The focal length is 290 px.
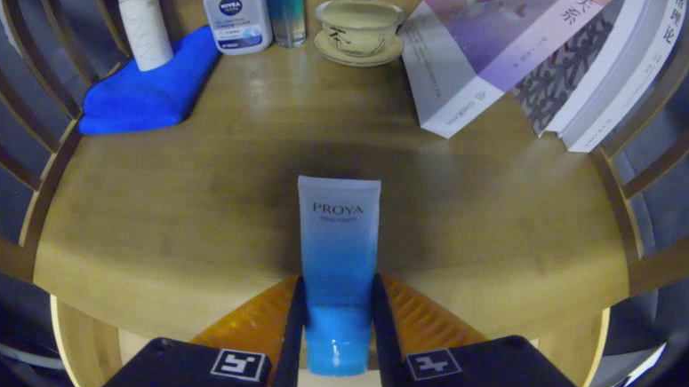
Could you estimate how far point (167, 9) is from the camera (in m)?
0.24

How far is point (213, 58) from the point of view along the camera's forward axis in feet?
0.90

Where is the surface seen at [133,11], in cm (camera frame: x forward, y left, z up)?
(18.0, 23.5, 21.9)

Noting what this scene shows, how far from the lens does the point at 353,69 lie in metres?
0.28

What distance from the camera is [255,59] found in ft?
0.94

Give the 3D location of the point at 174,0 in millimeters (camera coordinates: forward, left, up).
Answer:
(226, 217, 270)

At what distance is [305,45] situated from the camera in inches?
11.87

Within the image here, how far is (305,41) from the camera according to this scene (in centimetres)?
30.3

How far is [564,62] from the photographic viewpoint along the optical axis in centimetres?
17.4

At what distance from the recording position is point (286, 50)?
0.30 m

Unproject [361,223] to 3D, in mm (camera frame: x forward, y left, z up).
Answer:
(130, -8, -16)

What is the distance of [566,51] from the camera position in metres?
0.16
